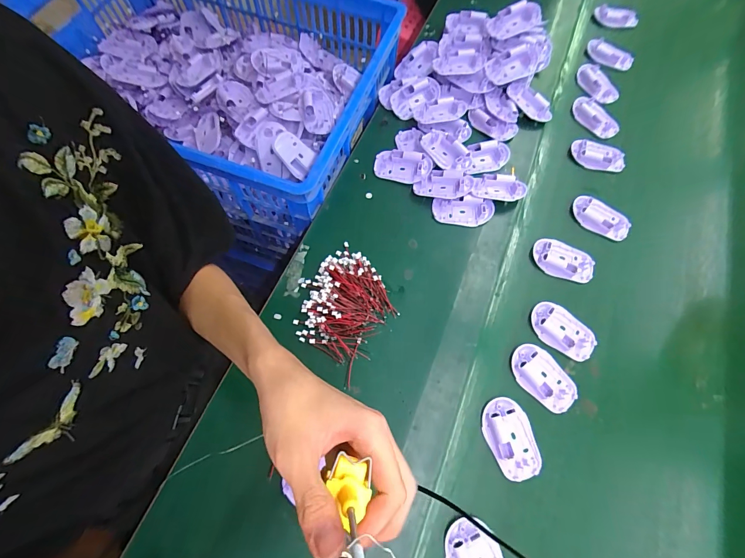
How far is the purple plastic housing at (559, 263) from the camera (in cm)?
53.6
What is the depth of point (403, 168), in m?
0.571
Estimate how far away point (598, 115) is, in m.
0.635
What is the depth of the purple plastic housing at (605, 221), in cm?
56.5
